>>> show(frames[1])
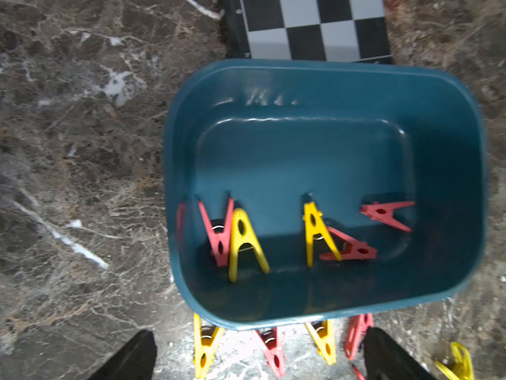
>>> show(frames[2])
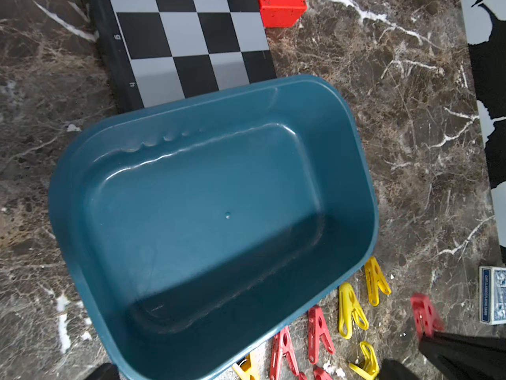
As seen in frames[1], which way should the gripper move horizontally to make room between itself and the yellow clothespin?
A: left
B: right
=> A
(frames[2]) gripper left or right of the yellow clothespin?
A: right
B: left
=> B
